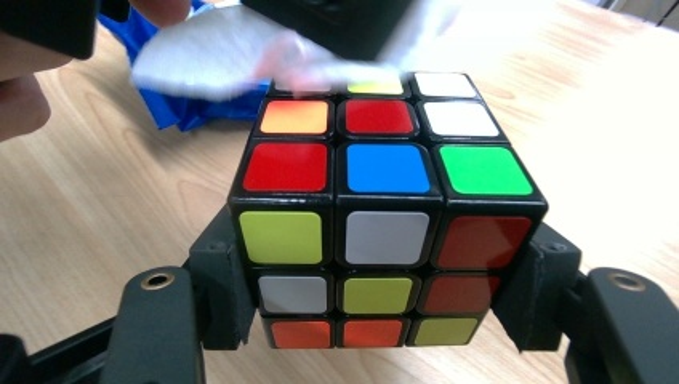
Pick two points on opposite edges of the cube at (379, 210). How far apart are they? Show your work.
Physical size ~ 4.9 cm
Endpoints: (235, 217), (547, 204)
Apparent size = sqrt((547 - 235)**2 + (217 - 204)**2) = 312 px
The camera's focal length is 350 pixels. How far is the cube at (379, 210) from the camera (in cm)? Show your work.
Distance from the camera = focal length * physical size / apparent size = 350 * 4.9 / 312 = 5.5 cm
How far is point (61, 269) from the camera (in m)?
0.154
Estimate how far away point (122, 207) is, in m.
0.177
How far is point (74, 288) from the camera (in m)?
0.149
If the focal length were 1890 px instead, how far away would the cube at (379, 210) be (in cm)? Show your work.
Distance from the camera = focal length * physical size / apparent size = 1890 * 4.9 / 312 = 29.7 cm
